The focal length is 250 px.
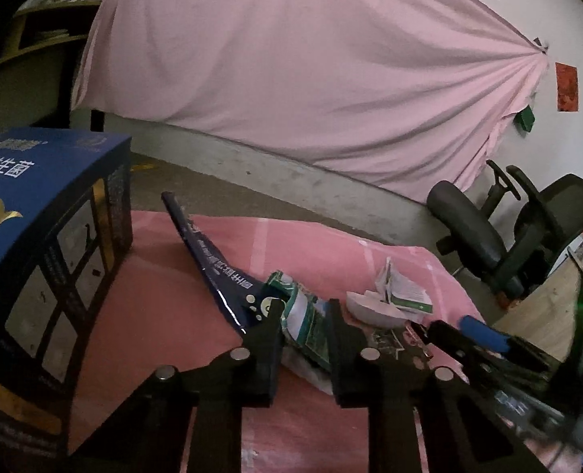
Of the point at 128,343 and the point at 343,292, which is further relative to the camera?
the point at 343,292

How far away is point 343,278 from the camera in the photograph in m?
0.200

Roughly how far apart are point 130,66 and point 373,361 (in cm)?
109.5

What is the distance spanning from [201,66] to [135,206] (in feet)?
1.828

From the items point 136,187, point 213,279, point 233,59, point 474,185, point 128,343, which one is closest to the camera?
point 128,343

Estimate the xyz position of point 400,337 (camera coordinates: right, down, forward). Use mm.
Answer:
(86, 81, 172)

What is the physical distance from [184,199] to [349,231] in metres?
0.780

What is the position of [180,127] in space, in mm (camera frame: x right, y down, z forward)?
(-473, -462, 903)

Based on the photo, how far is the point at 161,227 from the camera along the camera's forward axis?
0.540 ft

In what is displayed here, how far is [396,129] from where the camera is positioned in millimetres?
844

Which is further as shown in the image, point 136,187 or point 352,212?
point 352,212

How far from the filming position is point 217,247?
0.578 ft

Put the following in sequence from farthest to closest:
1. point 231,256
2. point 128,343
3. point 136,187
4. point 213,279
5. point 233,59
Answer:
point 136,187 > point 233,59 > point 231,256 > point 213,279 > point 128,343

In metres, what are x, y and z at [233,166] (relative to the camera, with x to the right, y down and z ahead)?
(-0.256, -0.309, 1.039)

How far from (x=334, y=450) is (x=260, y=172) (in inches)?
41.62

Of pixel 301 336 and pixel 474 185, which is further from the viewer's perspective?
pixel 474 185

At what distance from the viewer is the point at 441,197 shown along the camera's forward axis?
58.9 centimetres

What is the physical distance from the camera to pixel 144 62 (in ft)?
2.059

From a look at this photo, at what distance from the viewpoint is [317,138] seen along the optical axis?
906 millimetres

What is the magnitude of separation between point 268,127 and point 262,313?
88.7 centimetres

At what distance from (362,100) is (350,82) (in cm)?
8.4

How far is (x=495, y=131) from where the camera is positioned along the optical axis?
751 mm

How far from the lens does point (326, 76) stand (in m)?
0.745
